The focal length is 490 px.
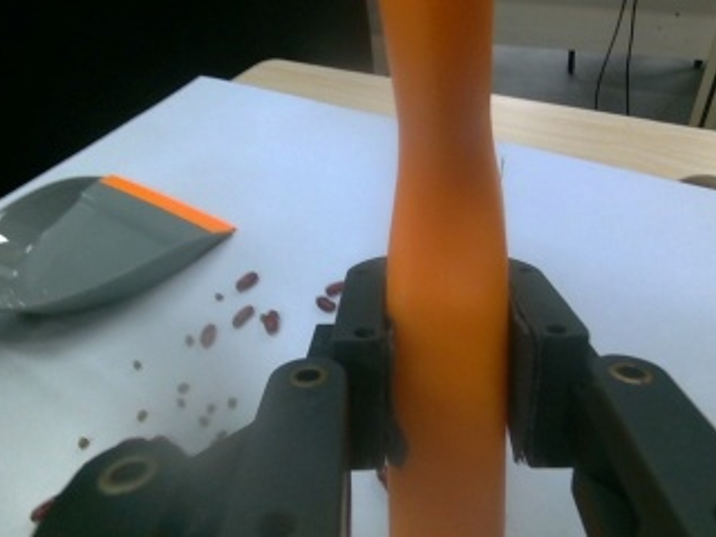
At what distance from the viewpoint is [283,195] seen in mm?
394

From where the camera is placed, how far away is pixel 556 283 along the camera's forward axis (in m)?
0.274

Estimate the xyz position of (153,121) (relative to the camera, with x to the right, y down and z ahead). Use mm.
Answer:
(-219, -158, 539)

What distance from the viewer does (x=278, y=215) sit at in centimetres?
37.6

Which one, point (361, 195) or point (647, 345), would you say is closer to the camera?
point (647, 345)

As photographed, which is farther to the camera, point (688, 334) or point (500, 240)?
point (688, 334)

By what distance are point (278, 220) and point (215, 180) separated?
9.6 cm

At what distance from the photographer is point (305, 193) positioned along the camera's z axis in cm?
38.9

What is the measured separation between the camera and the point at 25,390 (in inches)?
12.16

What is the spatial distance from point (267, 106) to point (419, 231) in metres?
0.465

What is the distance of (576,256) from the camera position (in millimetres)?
284

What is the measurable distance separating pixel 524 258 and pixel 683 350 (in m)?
0.099

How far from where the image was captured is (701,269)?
257 millimetres

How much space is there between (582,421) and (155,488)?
5.7cm

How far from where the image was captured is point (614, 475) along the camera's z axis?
60 mm

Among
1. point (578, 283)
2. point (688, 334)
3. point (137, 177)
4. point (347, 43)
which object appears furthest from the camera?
point (347, 43)

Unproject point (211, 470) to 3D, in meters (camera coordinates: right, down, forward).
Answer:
(-0.018, 0.026, 0.063)
